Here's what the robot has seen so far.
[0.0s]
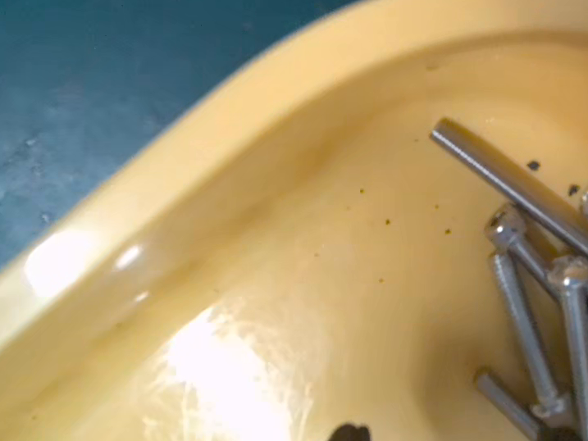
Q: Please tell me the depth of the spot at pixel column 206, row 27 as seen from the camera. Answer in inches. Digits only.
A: 4.8
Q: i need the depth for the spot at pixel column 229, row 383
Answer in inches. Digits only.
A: 5.2
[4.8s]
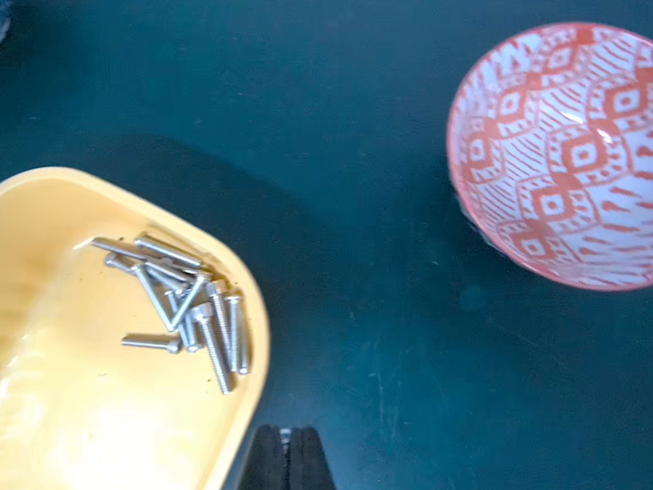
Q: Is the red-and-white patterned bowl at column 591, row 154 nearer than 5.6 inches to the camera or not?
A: No.
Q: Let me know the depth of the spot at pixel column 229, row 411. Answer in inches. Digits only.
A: 8.4
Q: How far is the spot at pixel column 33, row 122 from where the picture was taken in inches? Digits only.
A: 9.8
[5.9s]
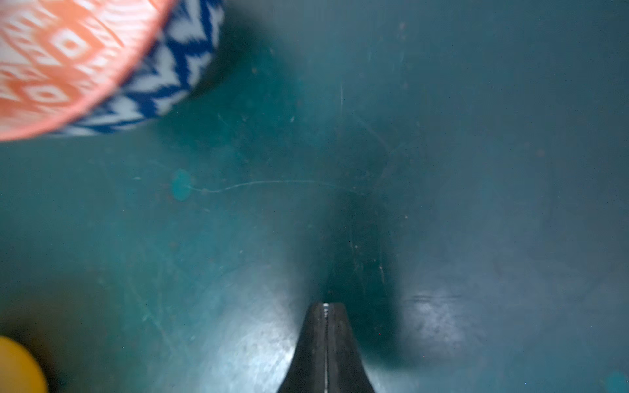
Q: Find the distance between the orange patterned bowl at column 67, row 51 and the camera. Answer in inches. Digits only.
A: 3.9
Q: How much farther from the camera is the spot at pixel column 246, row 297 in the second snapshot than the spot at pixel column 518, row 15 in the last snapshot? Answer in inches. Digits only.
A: 2.5
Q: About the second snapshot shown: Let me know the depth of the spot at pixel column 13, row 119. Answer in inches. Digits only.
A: 9.8
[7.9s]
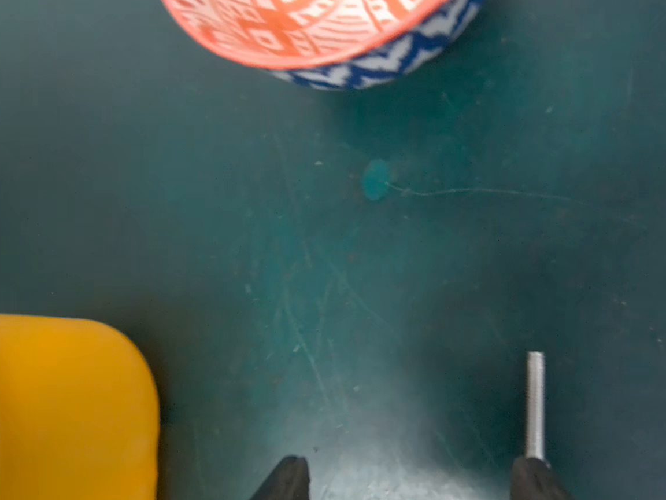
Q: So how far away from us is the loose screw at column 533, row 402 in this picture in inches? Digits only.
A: 4.5
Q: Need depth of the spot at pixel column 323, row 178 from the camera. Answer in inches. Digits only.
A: 6.3
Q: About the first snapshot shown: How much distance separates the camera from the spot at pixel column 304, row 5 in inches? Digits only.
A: 4.6
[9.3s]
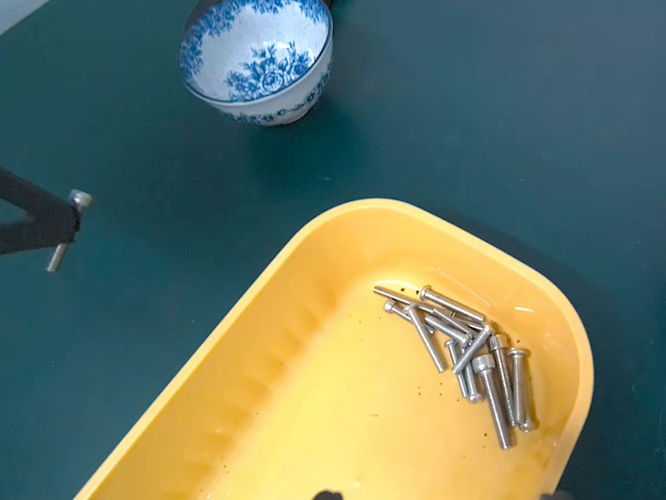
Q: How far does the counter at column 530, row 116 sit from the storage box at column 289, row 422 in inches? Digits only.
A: 11.1
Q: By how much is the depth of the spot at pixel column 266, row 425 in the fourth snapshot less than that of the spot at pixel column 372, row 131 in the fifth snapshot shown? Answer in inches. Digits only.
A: 7.9
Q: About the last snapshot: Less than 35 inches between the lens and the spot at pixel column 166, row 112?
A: Yes.
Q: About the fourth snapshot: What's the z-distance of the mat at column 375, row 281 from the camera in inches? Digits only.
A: 5.7
